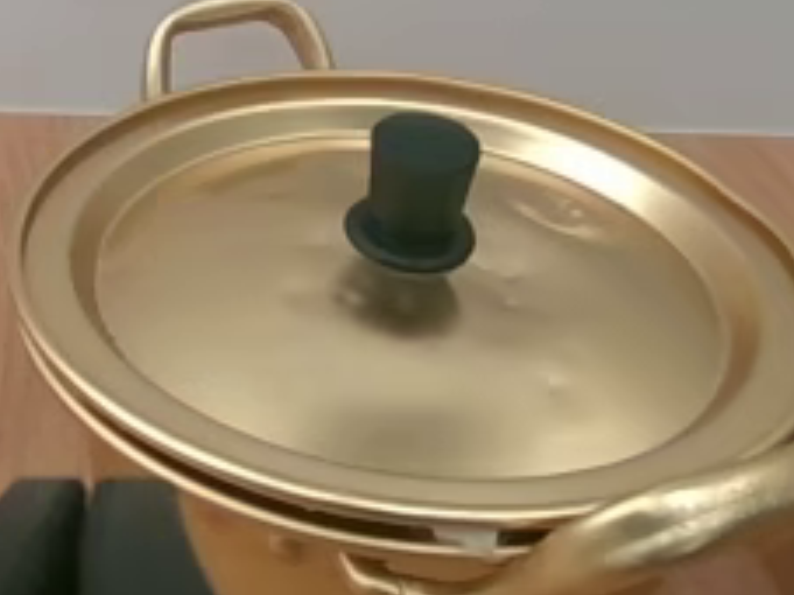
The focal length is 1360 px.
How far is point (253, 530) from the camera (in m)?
0.24
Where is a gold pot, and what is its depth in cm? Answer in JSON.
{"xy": [424, 414], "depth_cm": 24.7}
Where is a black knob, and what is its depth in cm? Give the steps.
Position in the image: (414, 190)
Opposite edges: (406, 274), (418, 114)
Apparent size = sqrt((418 - 406)^2 + (274 - 114)^2) = 160 px
True size: about 3.4 cm
Depth = focal length * true size / apparent size = 1360 * 3.4 / 160 = 28.9 cm
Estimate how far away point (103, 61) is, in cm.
49.2
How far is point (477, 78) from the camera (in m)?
0.50
